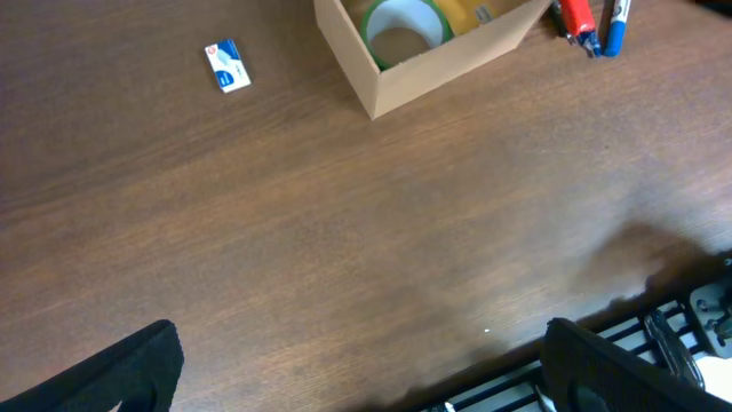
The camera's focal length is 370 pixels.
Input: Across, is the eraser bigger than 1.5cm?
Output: Yes.
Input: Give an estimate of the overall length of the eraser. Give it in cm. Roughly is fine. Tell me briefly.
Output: I'd guess 5cm.
